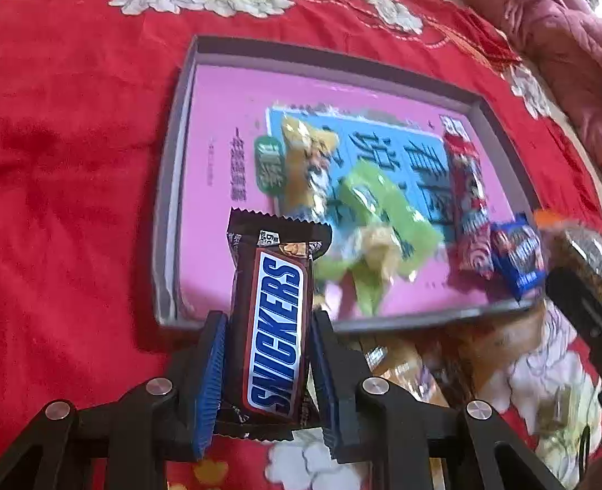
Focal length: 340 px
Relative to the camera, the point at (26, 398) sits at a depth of 10.9 cm.
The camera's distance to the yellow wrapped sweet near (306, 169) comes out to 18.4 cm.
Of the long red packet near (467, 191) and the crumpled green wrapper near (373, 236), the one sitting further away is the long red packet.
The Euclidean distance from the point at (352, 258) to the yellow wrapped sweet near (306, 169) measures 5.4 cm.
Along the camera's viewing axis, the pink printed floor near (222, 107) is 23.1 cm out.
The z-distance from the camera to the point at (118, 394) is 13.1 cm.
